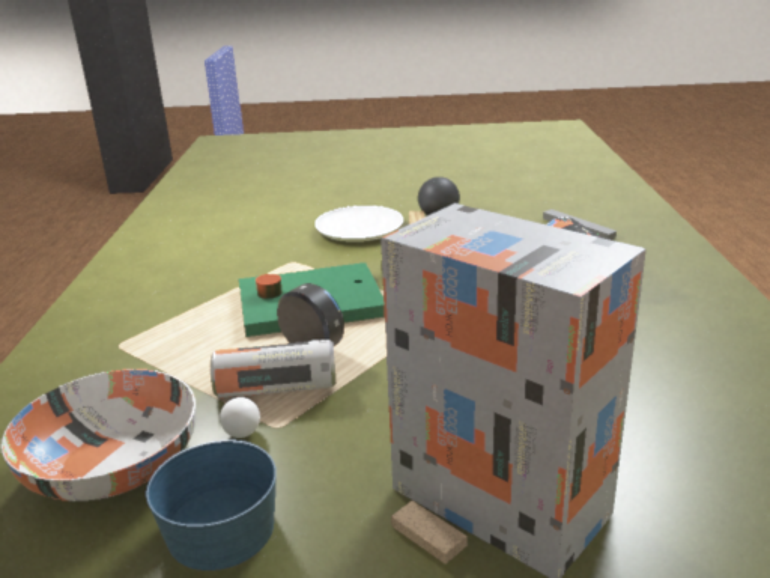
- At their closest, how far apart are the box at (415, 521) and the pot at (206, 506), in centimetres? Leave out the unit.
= 9.9
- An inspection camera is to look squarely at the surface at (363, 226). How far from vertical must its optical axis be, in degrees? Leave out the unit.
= 1
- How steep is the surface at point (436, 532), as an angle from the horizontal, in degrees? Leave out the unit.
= 0
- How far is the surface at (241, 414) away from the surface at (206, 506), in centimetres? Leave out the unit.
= 10.4
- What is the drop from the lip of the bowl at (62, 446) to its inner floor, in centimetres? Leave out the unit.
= 5.0
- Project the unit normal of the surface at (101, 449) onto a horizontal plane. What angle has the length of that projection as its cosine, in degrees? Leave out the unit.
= 90
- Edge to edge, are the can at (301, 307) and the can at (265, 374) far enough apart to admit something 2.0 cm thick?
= no
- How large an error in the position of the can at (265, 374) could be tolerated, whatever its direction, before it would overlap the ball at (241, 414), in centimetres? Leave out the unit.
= 3.1
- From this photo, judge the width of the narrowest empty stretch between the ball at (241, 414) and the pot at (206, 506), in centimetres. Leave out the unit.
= 6.5
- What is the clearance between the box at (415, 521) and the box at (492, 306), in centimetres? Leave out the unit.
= 1.0
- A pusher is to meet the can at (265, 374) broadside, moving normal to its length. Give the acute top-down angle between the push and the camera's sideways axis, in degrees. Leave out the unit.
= 85
